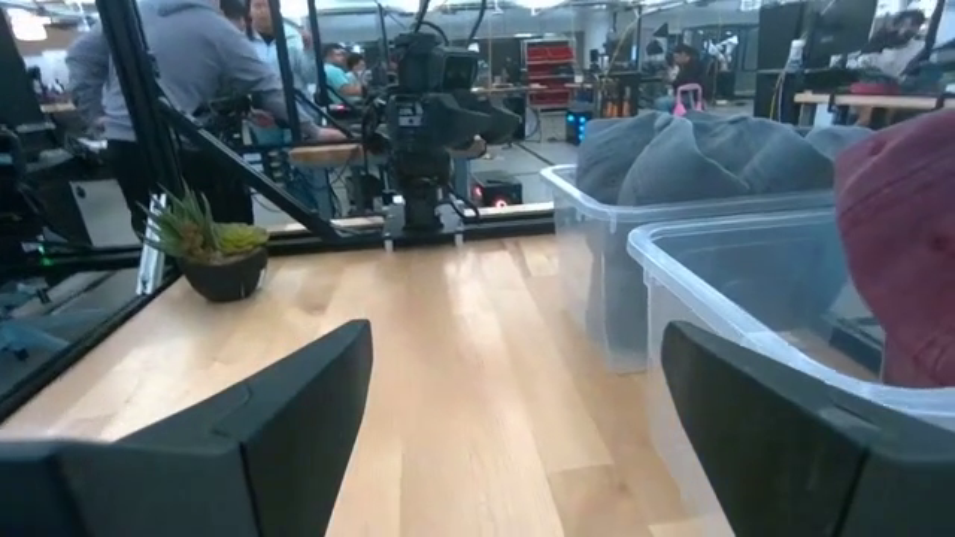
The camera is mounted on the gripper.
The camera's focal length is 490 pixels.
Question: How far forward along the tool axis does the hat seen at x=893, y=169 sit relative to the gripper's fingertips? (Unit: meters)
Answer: 0.142 meters

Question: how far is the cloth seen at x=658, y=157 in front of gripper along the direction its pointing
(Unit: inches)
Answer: 10.8 inches

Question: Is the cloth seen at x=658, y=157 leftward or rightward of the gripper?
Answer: right

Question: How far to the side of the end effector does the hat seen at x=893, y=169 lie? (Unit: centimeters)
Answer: 19.3 centimeters right

